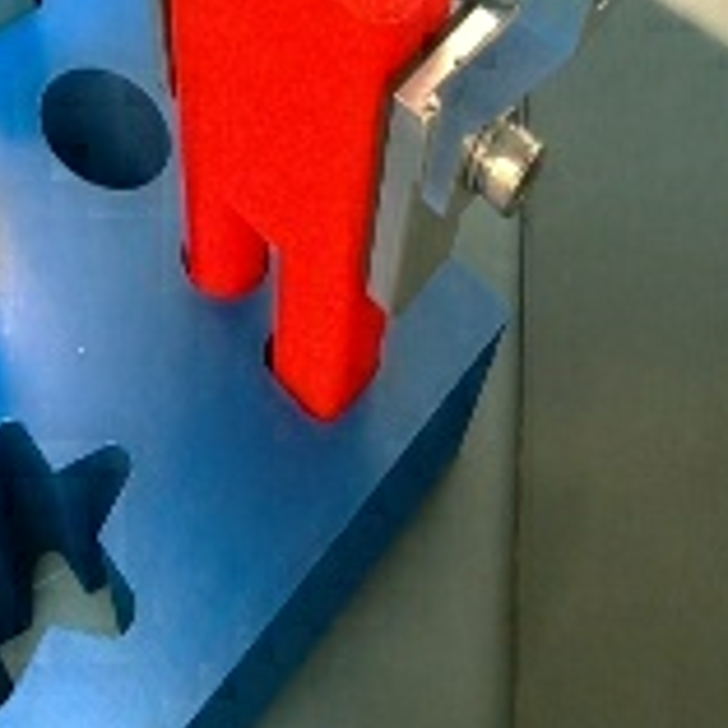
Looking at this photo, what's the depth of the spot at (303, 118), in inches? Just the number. 4.6
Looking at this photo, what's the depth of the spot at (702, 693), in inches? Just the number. 6.5
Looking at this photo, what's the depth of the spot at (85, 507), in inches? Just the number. 6.4
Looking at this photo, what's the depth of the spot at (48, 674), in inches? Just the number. 5.1
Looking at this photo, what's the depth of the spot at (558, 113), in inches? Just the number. 11.4
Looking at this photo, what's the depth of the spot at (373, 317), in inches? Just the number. 5.8
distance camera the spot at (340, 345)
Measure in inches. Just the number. 5.8
